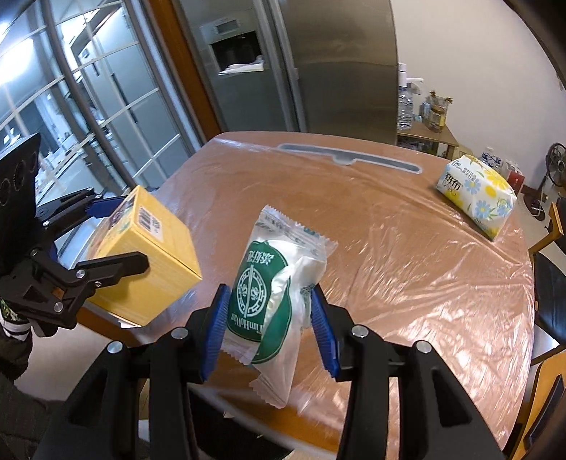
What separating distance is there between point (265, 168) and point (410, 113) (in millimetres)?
1278

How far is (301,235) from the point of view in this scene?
4.06 inches

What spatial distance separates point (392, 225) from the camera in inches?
10.08

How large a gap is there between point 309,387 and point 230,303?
13.0 cm

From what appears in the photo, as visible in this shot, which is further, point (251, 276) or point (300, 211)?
point (300, 211)

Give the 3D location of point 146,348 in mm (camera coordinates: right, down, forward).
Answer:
(-52, 45, 64)

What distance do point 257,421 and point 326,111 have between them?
1.03 m

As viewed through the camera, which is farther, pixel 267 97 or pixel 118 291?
pixel 267 97

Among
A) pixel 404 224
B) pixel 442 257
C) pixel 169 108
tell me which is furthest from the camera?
pixel 169 108

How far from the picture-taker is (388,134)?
87.6 cm

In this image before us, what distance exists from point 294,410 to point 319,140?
43.1 cm

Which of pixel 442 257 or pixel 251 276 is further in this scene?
pixel 442 257

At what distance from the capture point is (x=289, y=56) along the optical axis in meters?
0.70

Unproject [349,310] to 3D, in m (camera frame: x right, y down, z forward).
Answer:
(0.067, 0.079, 0.203)

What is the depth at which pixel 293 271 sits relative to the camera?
9.2 cm

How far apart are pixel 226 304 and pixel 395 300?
17.6 cm

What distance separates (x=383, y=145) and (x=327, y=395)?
402mm

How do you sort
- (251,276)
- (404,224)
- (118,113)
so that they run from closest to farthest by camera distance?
(251,276), (404,224), (118,113)

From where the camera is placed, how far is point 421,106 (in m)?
1.18

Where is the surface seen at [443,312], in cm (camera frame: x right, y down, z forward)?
(16.8, 8.3, 17.5)

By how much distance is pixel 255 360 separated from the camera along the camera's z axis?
86 mm

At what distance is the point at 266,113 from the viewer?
96.8cm

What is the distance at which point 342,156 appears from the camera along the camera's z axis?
363 mm
